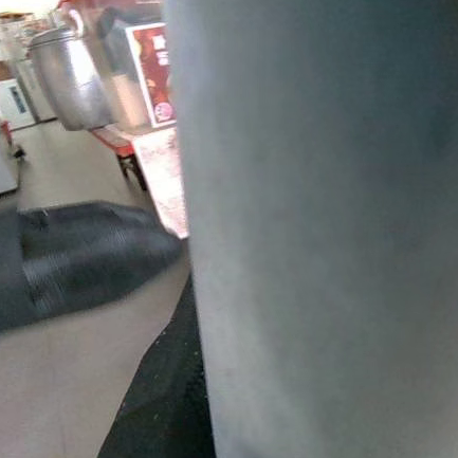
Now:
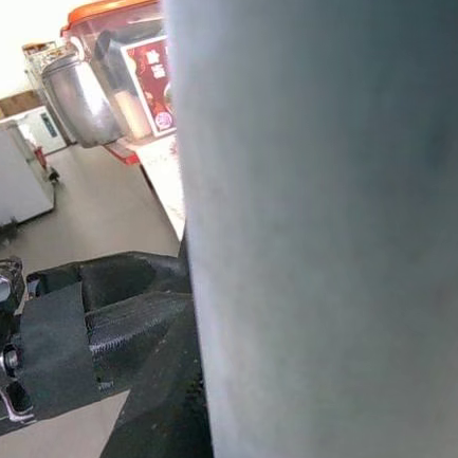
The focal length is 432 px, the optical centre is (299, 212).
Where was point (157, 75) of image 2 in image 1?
[161, 62]
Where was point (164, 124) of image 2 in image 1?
[164, 115]
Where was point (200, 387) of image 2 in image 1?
on the gripper
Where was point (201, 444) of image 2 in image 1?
on the gripper
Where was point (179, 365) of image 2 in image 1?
on the gripper
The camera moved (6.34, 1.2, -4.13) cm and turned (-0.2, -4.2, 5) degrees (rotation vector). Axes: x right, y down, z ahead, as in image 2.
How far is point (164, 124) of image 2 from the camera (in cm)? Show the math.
In image 1: (164, 115)
Lens distortion: small
With the camera's turn undone = (164, 115) rotated by (0.2, 4.2, -5) degrees = (190, 126)
Disparity in x = 190 - 164 = 26 px
Pixels from centre = 190 - 299 = -109 px
Depth = (focal length × move right - pixels from centre × move ahead) / disparity = (432 × 6.34 - (-109) × (-4.13)) / 26 = (2738.88 - 450.17) / 26 = 2288.71 / 26 = 88.0 cm
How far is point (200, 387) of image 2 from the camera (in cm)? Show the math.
In image 1: it moves with the camera, so can't triangulate
Estimated depth ≈ 6.8 cm
